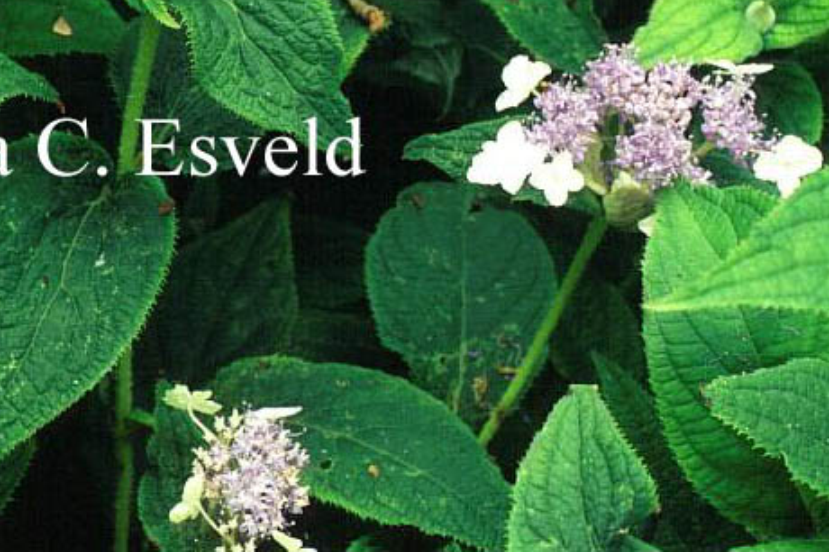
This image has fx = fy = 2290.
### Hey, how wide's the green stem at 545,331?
5 millimeters

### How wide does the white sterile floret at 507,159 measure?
24 millimeters

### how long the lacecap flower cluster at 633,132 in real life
107 millimeters

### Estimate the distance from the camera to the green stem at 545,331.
782 millimeters

